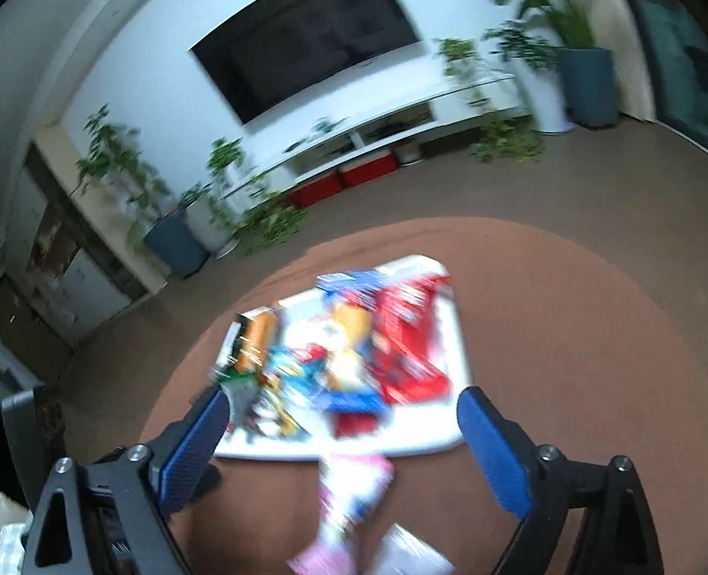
* **camera range to the point at (346, 125):** 1.83 metres
* **which farther the point at (441, 359) vs the point at (467, 159):** the point at (467, 159)
* **which farther the point at (345, 142) vs the point at (477, 77):** the point at (345, 142)
* **viewer distance to the point at (407, 458):** 0.21 metres
* **estimated depth of the point at (218, 296):** 1.95 metres
